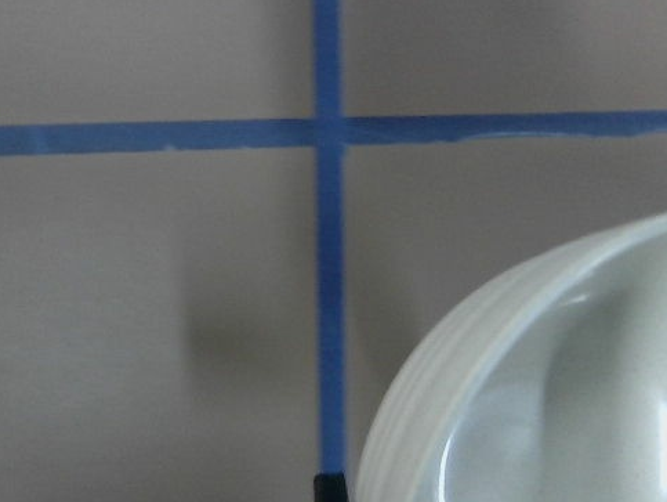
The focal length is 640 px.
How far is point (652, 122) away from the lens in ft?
0.883

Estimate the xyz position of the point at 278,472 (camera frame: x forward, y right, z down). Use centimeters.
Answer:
(23.7, -2.1, 8.3)

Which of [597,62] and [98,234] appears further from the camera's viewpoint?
[597,62]

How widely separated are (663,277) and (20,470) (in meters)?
0.216

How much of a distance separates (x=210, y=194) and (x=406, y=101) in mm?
81

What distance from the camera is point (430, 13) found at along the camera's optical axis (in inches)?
9.69

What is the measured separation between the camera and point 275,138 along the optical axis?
23.5cm

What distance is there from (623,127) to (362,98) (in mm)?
109

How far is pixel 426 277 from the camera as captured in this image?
0.250 m

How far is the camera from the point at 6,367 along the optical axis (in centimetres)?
21.7

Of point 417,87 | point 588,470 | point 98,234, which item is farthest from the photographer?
point 417,87

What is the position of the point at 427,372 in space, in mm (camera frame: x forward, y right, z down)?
(137, 20, 26)

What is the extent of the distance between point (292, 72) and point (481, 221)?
92 millimetres

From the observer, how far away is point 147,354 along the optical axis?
0.227 meters

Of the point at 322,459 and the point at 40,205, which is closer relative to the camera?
the point at 40,205

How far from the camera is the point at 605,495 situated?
0.651 ft

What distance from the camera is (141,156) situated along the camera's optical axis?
225mm

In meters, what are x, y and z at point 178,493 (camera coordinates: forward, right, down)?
(0.230, -0.057, 0.089)

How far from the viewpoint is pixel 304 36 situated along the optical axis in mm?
236

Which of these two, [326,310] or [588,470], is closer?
[588,470]

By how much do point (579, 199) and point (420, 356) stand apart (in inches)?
5.66

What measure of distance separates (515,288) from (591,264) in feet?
0.056

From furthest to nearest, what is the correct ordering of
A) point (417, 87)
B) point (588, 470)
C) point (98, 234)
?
point (417, 87) > point (98, 234) > point (588, 470)
